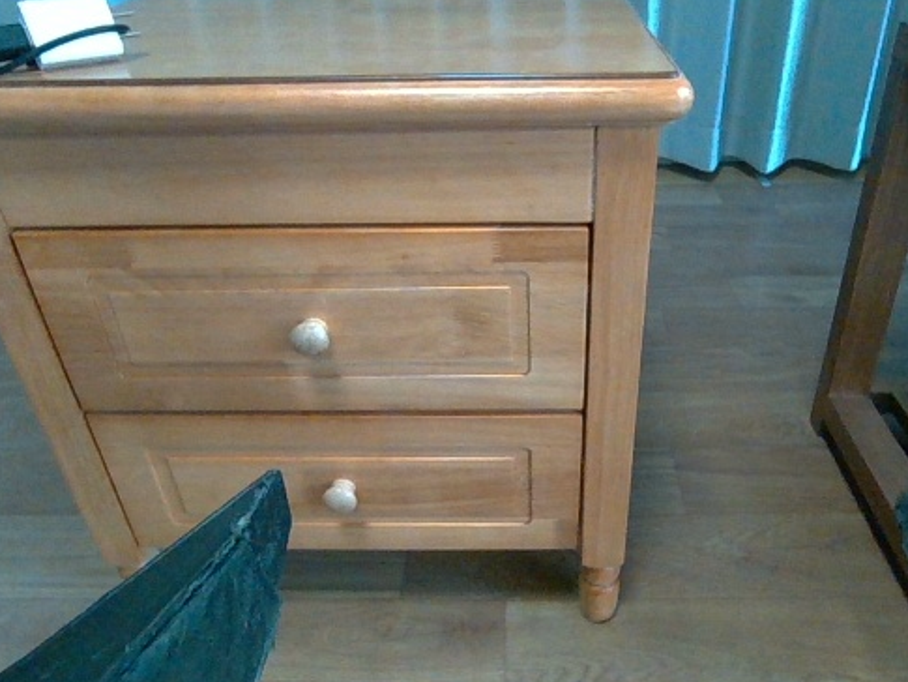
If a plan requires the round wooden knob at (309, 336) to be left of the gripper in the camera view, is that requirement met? Yes
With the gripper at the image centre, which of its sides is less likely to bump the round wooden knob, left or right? Right
